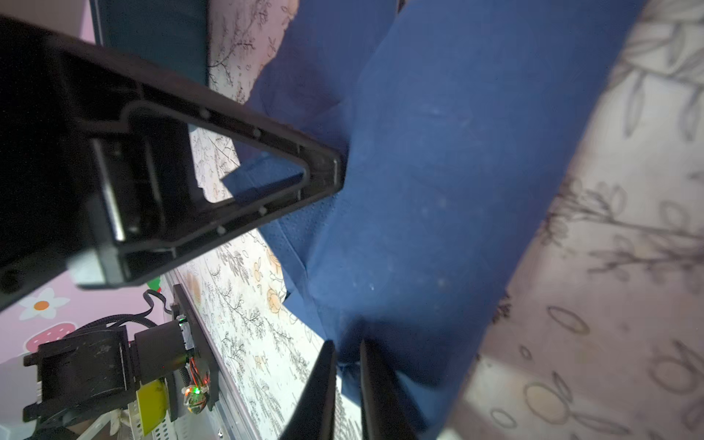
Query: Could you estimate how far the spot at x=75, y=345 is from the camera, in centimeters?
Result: 27.8
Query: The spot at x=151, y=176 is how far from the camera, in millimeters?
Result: 78
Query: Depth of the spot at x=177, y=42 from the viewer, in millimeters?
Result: 187
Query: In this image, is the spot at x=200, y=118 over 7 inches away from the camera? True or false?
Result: false
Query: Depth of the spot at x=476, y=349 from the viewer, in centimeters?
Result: 7.2
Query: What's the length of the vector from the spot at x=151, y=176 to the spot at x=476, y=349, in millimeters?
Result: 111
